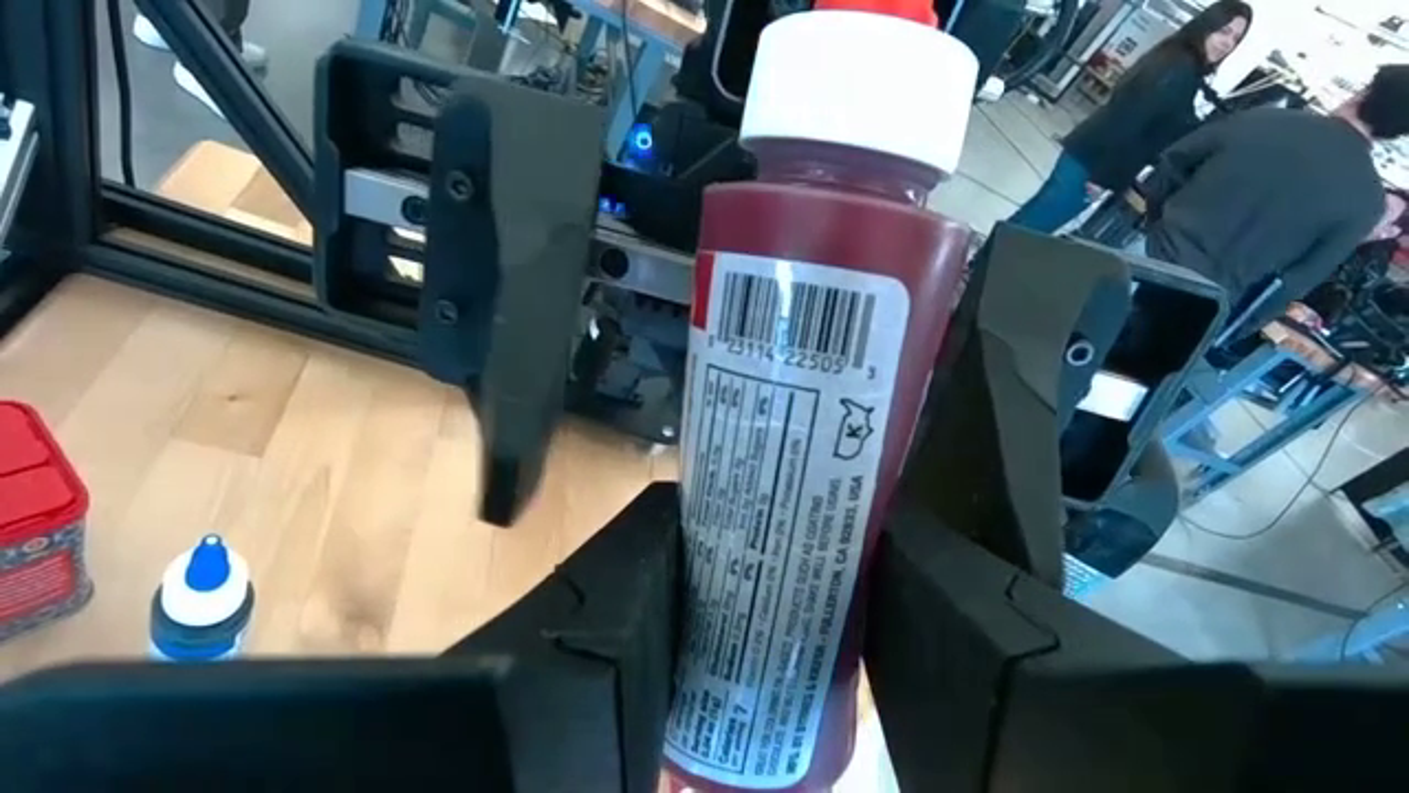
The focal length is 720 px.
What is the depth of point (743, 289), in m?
0.082
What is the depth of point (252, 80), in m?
0.386
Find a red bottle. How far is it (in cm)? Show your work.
Location: (828, 265)
Edge pixels: (690, 379), (917, 409)
Apparent span = sqrt((917 - 690)^2 + (409 - 379)^2) = 229 px
Actual span ≈ 2.7 cm
Depth = focal length * actual span / apparent span = 720 * 2.7 / 229 = 8.5 cm
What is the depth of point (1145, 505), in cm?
42.0
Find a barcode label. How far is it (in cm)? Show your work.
Location: (809, 318)
Edge pixels: (724, 303), (868, 331)
Apparent span = sqrt((868 - 724)^2 + (331 - 303)^2) = 147 px
Actual span ≈ 1.7 cm
Depth = focal length * actual span / apparent span = 720 * 1.7 / 147 = 8.3 cm
